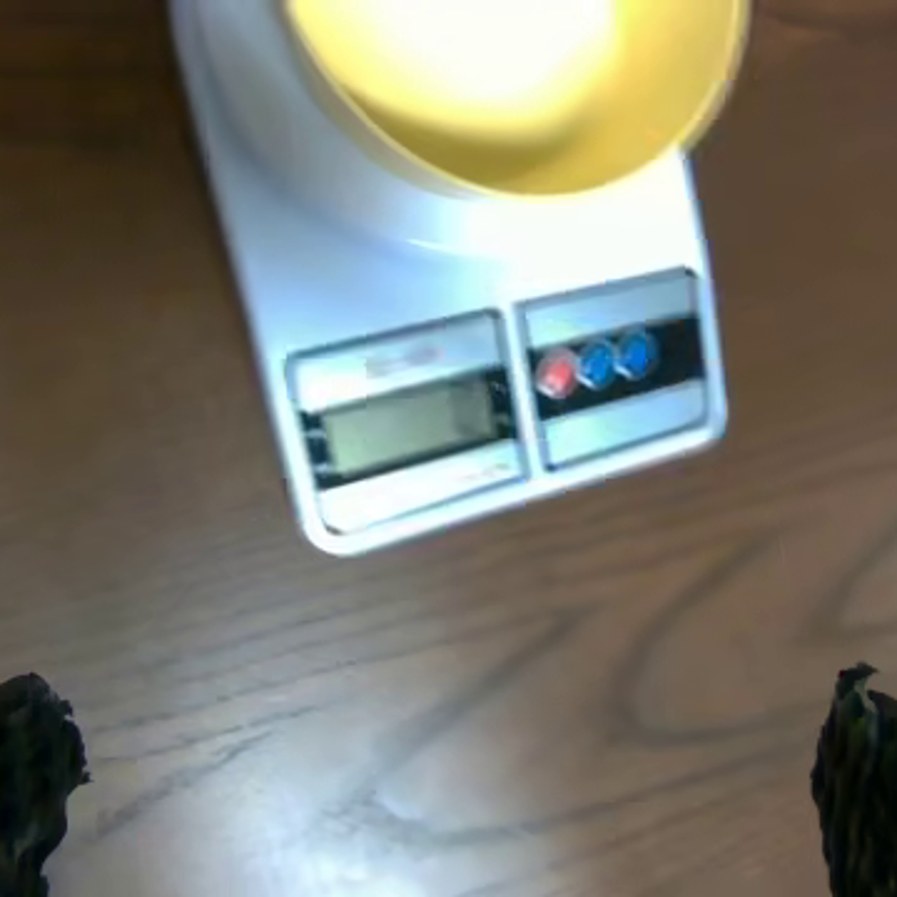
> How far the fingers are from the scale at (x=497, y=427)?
16.5 centimetres.
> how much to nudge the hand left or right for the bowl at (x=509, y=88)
Right 1.6 centimetres.
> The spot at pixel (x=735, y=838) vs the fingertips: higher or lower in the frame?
Lower.
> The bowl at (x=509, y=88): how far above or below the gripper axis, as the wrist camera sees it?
Up 6.3 centimetres.
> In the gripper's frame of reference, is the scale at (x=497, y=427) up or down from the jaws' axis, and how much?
Down 3.4 centimetres.
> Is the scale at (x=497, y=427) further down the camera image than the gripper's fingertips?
No.
